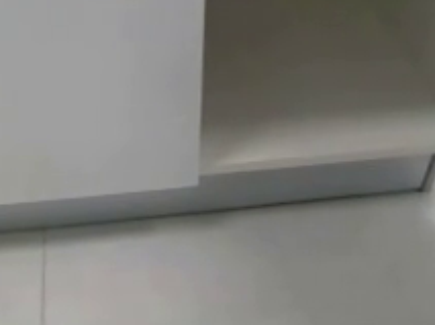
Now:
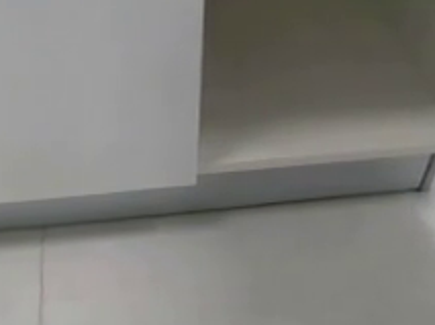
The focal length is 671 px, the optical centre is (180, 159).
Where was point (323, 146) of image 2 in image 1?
[324, 146]
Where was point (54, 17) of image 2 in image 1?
[55, 18]
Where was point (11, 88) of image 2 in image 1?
[12, 90]
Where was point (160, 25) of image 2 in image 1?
[161, 26]
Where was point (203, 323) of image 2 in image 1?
[205, 324]
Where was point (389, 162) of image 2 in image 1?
[390, 162]
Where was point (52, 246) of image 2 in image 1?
[53, 247]
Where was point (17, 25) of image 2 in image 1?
[18, 27]
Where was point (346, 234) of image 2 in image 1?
[347, 234]
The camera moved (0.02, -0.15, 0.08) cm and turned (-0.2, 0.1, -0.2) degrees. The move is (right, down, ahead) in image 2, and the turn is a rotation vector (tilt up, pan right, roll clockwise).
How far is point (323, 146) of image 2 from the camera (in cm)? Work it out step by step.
Same point in image 1: (324, 146)
Lens distortion: small
With the camera's turn undone = (324, 146) rotated by (0.2, -0.1, 0.2) degrees = (323, 144)
Disparity in y = 144 − 146 = -2 px, too small to triangulate
Estimated depth ≈ 88.5 cm
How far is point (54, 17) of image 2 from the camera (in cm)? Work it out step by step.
Same point in image 1: (55, 18)
Lens distortion: small
With the camera's turn undone = (55, 18) rotated by (0.2, -0.1, 0.2) degrees = (54, 15)
Disparity in y = 15 − 17 = -2 px, too small to triangulate
Estimated depth ≈ 66.2 cm
